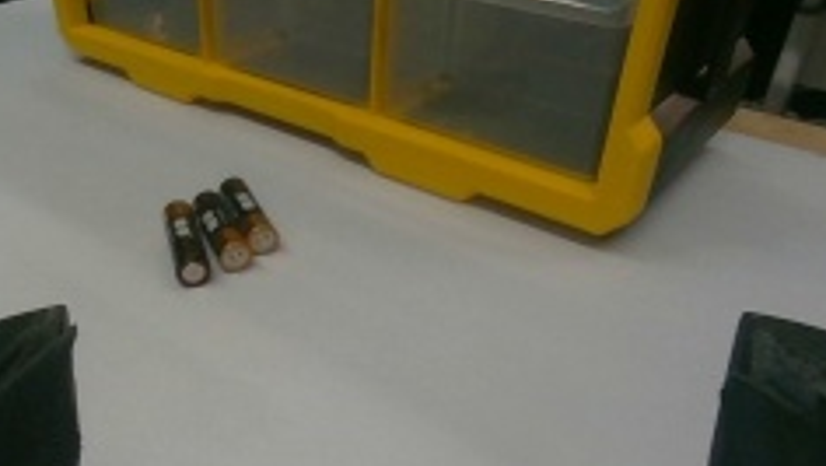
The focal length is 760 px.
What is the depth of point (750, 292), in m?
0.305
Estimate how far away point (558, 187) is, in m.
0.325
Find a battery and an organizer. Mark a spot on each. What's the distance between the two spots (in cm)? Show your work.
Battery: at (253, 225), depth ≈ 32.1 cm
Organizer: at (484, 33), depth ≈ 32.4 cm
Offset across the image ≈ 12.8 cm
Depth offset = 32.4 − 32.1 = 0.3 cm
Total distance = √(offset across the image² + depth offset²) = √(12.8² + 0.3²) = 12.8 cm
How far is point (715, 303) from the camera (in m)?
0.299
